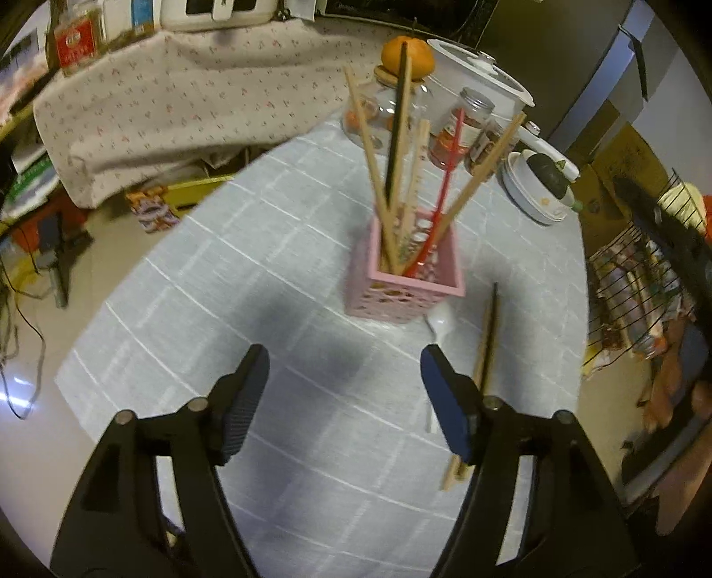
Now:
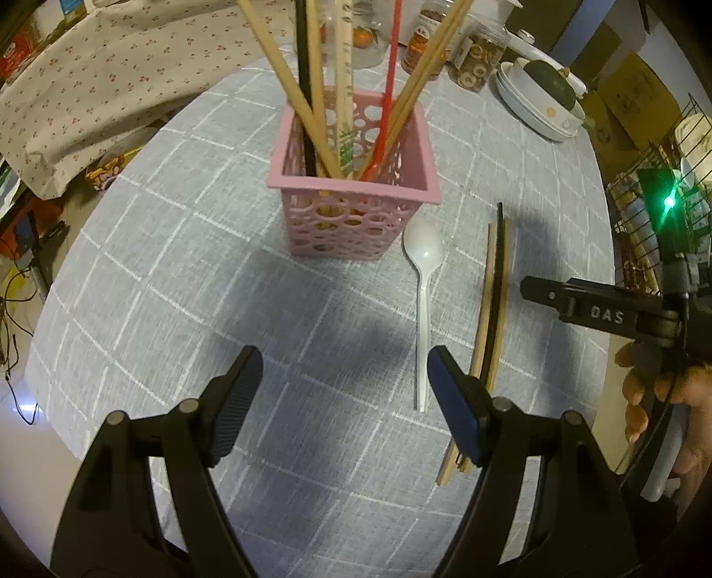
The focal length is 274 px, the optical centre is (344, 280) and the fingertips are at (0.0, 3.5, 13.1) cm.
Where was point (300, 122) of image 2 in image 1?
[382, 231]
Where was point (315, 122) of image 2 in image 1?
[390, 230]
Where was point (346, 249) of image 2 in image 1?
[388, 315]
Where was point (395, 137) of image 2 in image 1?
[436, 242]
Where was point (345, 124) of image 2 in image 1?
[406, 232]
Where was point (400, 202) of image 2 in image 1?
[439, 293]
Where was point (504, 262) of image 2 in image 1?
[495, 329]
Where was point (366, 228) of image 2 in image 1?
[410, 304]
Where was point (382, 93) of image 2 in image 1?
[434, 211]
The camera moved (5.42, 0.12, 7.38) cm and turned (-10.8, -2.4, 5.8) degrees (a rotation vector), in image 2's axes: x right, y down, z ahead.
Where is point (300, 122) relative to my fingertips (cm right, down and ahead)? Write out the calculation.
Match in image 1: (382, 231)
Lens distortion: too large to triangulate
Depth: about 12.8 cm
Right of the camera: about -2.3 cm
Down from the camera: about -8.5 cm
Offset = (right, down, depth) - fingertips = (-2.3, -8.5, 12.8) - (0.0, 3.5, 13.1) = (-2.3, -12.0, -0.3) cm
Between the fingers? no
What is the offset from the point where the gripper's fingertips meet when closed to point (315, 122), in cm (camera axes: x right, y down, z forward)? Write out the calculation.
Match in image 1: (390, 230)
Lens distortion: too large to triangulate
Depth: about 12.7 cm
Right of the camera: about -1.5 cm
Down from the camera: about -8.4 cm
Offset = (right, down, depth) - fingertips = (-1.5, -8.4, 12.7) - (0.0, 3.5, 13.1) = (-1.5, -11.9, -0.4) cm
Between the fingers? no
